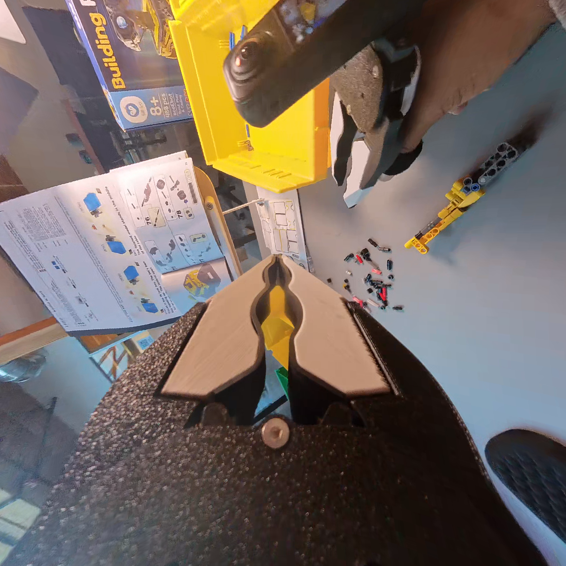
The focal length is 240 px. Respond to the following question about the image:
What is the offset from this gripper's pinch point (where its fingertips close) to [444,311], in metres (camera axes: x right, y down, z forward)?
(0.211, 0.052, 0.157)

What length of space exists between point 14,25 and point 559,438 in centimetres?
90.3

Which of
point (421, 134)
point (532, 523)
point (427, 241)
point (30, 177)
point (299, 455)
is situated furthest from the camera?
point (30, 177)

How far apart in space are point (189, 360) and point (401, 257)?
0.326 m

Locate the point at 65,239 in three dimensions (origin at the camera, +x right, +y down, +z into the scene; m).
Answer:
(-0.393, -0.079, 0.430)

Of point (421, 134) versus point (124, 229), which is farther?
point (124, 229)

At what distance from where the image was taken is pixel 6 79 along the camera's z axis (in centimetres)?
38.0

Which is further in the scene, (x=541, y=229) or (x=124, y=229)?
(x=124, y=229)

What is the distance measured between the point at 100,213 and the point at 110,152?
4.226 feet

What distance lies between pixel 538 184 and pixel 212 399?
0.926 feet

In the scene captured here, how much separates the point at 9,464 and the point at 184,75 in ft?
15.066

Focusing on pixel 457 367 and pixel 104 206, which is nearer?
pixel 457 367

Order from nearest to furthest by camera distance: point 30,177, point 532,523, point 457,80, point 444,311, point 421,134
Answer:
point 457,80
point 421,134
point 444,311
point 532,523
point 30,177

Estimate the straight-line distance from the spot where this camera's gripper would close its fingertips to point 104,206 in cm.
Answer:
41.0

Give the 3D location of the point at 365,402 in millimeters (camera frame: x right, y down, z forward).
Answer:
(22, 31, 62)

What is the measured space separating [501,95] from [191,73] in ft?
1.532

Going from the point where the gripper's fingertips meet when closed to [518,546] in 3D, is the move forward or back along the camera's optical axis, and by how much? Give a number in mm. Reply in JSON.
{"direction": "back", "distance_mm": 112}

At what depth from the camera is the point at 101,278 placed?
462 millimetres

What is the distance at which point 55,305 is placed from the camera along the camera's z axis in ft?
1.711

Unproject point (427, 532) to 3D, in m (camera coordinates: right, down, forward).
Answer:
(0.024, 0.042, 0.040)

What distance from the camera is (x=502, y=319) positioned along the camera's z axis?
25.7 centimetres

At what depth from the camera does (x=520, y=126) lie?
187 millimetres

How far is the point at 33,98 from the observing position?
0.401 meters

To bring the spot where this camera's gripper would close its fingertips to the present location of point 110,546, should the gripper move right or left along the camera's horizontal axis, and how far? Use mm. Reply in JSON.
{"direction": "left", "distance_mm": 28}

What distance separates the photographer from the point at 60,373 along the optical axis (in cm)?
340.3

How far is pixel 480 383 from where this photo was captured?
0.310 meters

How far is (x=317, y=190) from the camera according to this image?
41.4cm
